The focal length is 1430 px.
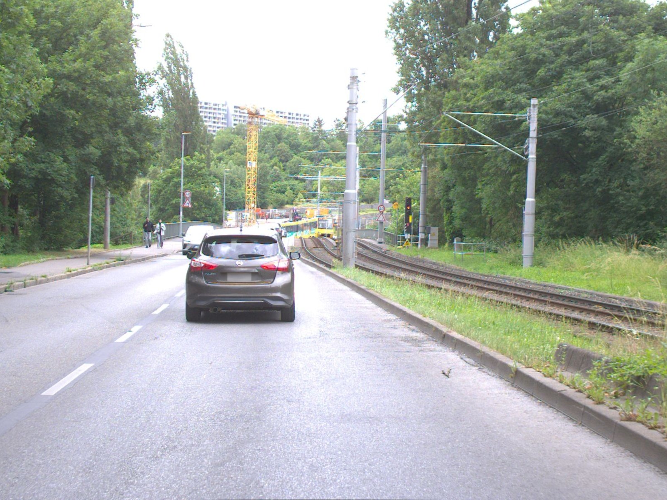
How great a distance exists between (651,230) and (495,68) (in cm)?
2063

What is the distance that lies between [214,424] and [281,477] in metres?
2.54

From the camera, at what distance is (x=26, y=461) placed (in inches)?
374

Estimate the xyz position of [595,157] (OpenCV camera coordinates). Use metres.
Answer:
(11.69, -4.11, 63.92)

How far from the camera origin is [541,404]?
13.0 metres

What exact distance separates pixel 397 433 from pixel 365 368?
5.12 m

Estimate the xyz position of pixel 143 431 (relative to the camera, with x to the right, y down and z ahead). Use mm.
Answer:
(-1487, 1411, 11177)

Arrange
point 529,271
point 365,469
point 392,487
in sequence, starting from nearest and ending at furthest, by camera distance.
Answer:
point 392,487, point 365,469, point 529,271

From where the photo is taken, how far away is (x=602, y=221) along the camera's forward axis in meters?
63.5

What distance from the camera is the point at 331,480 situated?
913 centimetres

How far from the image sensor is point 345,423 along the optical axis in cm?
1173

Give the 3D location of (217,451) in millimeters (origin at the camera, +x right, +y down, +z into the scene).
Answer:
(-823, 1430, 10161)

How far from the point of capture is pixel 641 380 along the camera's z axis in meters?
11.3

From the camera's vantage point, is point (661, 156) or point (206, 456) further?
point (661, 156)

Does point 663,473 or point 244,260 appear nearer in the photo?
point 663,473

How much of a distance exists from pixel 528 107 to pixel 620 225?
6.67 m

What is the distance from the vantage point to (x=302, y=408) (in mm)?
12648

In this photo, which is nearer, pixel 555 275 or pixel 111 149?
pixel 555 275

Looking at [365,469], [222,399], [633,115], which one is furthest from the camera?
[633,115]

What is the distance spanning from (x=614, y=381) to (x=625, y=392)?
53 centimetres

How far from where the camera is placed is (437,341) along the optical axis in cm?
2030

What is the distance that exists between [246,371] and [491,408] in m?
3.86

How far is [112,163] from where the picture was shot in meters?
62.2
